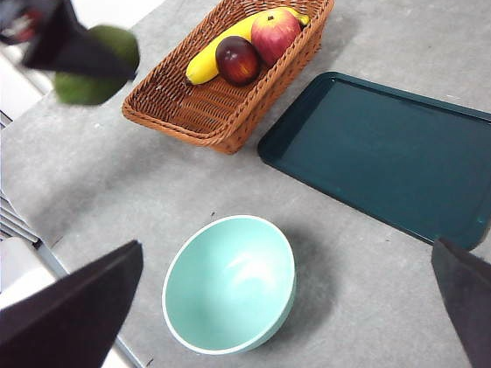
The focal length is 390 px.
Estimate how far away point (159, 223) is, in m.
0.465
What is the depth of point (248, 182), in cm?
46.7
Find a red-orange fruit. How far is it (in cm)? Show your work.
Pixel: (274, 33)
Opposite edges: (256, 49), (293, 13)
Size in pixels = √((293 − 256)² + (49 − 13)²) = 52 px
True size ≈ 6.8 cm
Depth = focal length × true size / size in pixels = 390 × 6.8 / 52 = 51.0 cm
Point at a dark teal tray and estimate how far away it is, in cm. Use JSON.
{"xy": [393, 154], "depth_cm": 42.8}
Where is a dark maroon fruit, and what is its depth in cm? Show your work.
Pixel: (236, 59)
Opposite edges: (219, 43), (255, 78)
Size in pixels = √((255 − 219)² + (78 − 43)²) = 50 px
True size ≈ 6.6 cm
Depth = focal length × true size / size in pixels = 390 × 6.6 / 50 = 51.5 cm
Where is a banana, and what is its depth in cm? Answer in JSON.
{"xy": [203, 67], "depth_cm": 56.0}
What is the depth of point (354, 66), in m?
0.536
